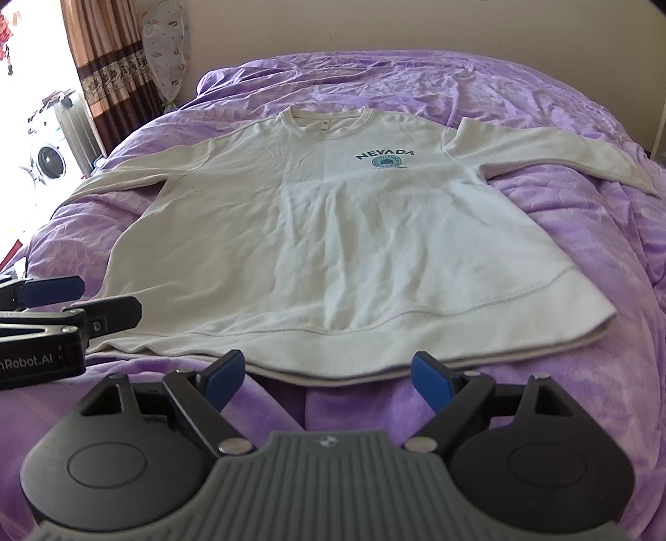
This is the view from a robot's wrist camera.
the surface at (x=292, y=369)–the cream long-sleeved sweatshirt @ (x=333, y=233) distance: 8.1 inches.
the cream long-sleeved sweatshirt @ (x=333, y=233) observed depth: 14.0 inches.
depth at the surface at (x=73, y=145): 57.6 inches.
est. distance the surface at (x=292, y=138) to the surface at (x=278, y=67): 26.2 inches.
